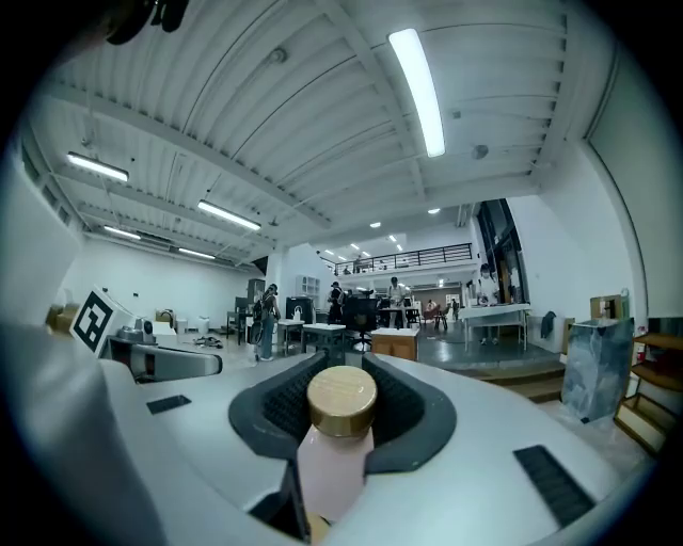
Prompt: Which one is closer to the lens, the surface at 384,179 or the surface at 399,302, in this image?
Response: the surface at 384,179

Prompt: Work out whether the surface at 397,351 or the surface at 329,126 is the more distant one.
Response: the surface at 397,351

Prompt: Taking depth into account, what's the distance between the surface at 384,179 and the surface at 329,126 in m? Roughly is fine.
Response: 1.1 m

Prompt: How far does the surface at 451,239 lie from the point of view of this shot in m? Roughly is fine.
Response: 4.6 m

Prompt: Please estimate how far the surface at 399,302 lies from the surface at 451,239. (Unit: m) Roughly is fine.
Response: 2.8 m

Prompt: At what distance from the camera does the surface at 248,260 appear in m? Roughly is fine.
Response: 4.9 m

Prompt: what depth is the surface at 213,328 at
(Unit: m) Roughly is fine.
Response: 4.6 m

